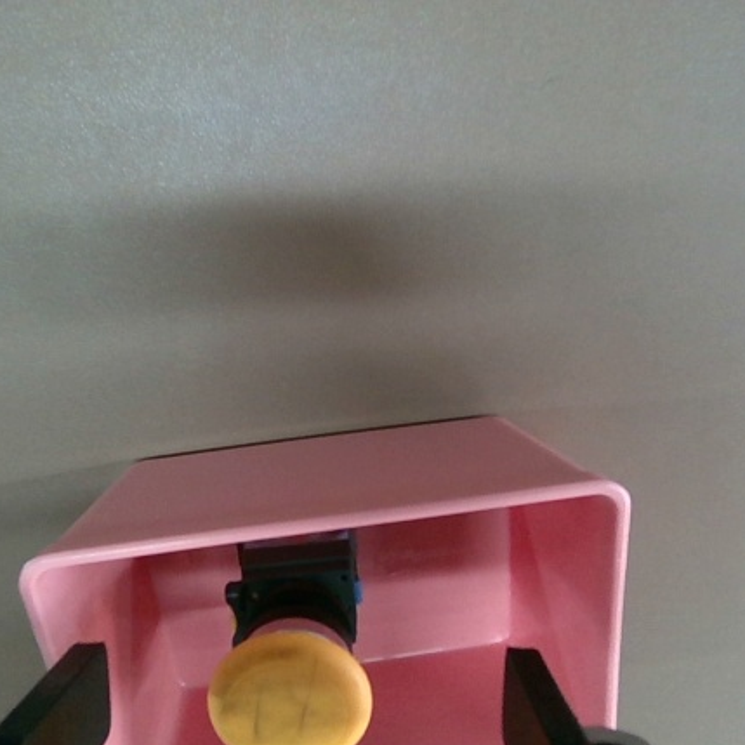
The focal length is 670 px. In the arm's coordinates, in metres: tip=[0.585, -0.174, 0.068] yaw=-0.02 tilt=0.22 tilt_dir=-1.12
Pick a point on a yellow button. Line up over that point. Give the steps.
Yellow button: at (290, 697)
Going straight down, the gripper lands at: (312, 664)
Offset right in the picture ~ -0.006 m
Offset up in the picture ~ -0.001 m
Picture right, in the arm's axes = (cos(yaw), sin(yaw)) = (cos(-0.02), sin(-0.02)) = (1.000, -0.020)
Picture up, in the arm's axes = (-sin(yaw), cos(yaw)) = (0.020, 1.000)
Move = offset right * picture right + offset up * picture up = -0.006 * (1.000, -0.020) + (-0.001) * (0.020, 1.000) = (-0.006, -0.001) m
New position = tip + move = (0.585, -0.174) + (-0.006, -0.001) = (0.579, -0.175) m
Length of the move = sqrt((-0.006)**2 + (-0.001)**2) = 0.006 m
Lined up to begin with (within 0.02 m)? 0.006 < 0.02, so yes
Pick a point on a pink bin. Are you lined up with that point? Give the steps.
Pink bin: at (560, 521)
Going straight down, the gripper lands at: (312, 664)
Offset right in the picture ~ 0.075 m
Offset up in the picture ~ 0.017 m
Picture right, in the arm's axes = (cos(yaw), sin(yaw)) = (cos(-0.02), sin(-0.02)) = (1.000, -0.020)
Picture up, in the arm's axes = (-sin(yaw), cos(yaw)) = (0.020, 1.000)
Move = offset right * picture right + offset up * picture up = 0.075 * (1.000, -0.020) + 0.017 * (0.020, 1.000) = (0.075, 0.016) m
New position = tip + move = (0.585, -0.174) + (0.075, 0.016) = (0.660, -0.158) m
Length of the move = sqrt(0.075**2 + 0.016**2) = 0.077 m
Lined up (within 0.02 m)? 0.077 >= 0.02, so no
